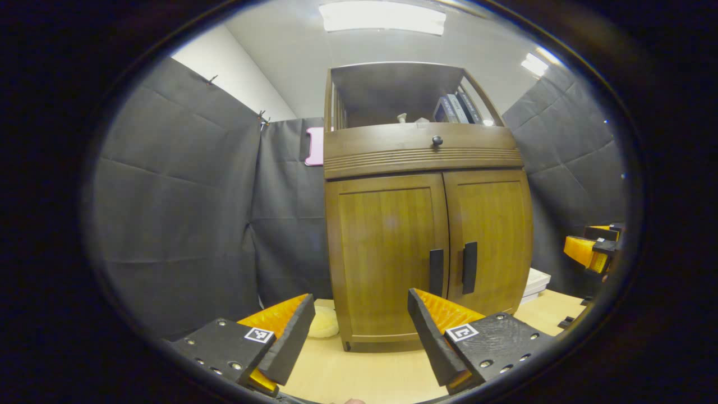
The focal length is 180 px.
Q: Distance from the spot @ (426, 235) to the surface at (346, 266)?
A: 15.4 centimeters.
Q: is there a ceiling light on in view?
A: Yes, it's lit.
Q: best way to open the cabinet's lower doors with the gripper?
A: Grip one of the black vertical handles and pull gently outward, letting the door swing on its hinge.
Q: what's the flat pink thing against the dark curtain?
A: Can't tell for sure, it's a flat pink plastic-looking piece partly hidden by the furniture.
